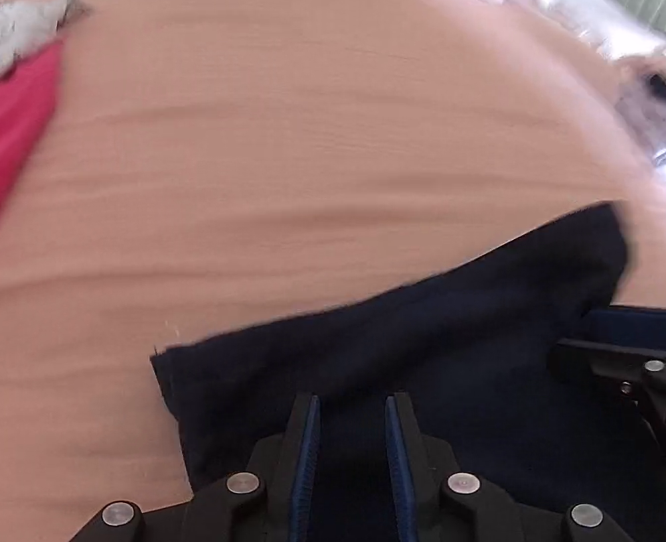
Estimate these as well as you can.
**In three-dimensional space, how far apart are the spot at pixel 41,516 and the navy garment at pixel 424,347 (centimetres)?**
Just about 13.8 centimetres.

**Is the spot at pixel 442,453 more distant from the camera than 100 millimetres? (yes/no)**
No.

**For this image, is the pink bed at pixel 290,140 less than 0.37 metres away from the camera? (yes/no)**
Yes.

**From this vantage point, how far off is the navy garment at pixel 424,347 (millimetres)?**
Estimated at 137 millimetres.

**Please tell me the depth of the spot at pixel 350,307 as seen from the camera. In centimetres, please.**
The spot at pixel 350,307 sits about 14.1 centimetres away.

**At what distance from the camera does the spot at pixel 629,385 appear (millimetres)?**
That's 116 millimetres.

